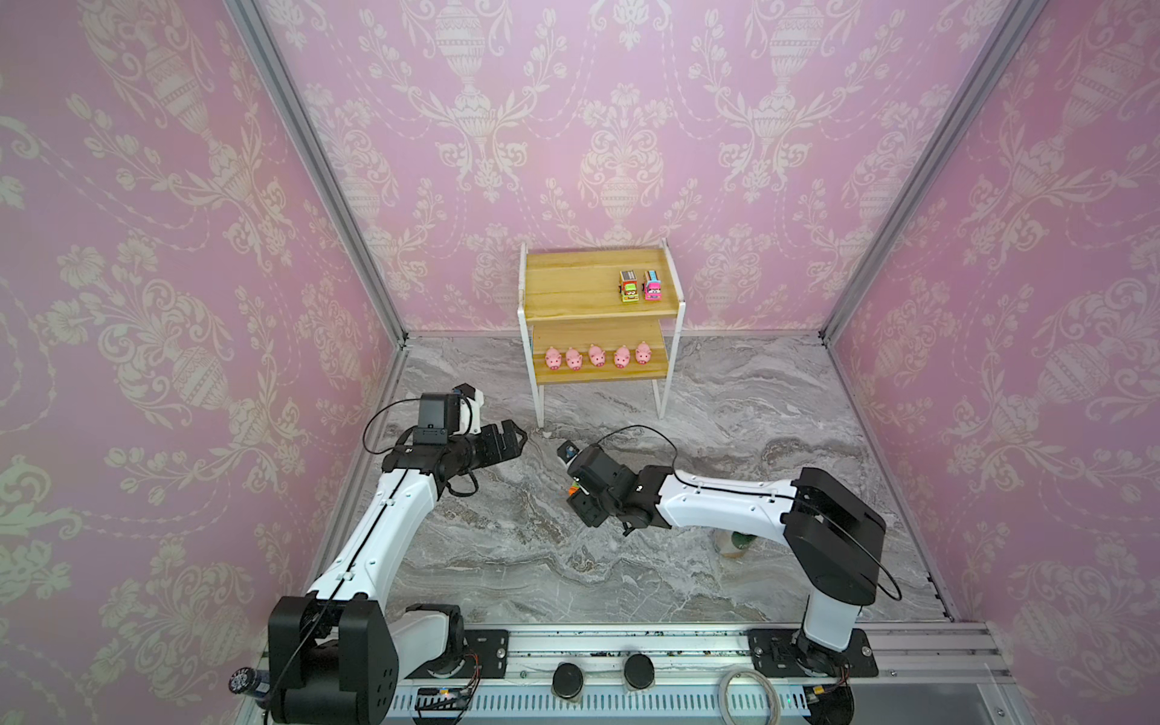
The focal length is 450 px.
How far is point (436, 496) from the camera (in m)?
0.593
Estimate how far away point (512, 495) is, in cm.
94.1
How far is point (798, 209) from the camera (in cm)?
98.9
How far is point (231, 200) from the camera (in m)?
0.699
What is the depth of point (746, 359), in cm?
118.7
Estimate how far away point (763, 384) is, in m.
1.128
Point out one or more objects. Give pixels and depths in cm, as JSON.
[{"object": "pink blue toy truck", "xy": [652, 288], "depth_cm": 81.0}, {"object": "green truck with grille", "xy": [628, 286], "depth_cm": 81.0}, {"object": "wooden two-tier shelf white frame", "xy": [596, 313], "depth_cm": 81.2}, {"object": "aluminium base rail", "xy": [441, 654], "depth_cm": 64.1}]
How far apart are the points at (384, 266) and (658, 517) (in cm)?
90.3
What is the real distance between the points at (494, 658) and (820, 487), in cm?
59.9
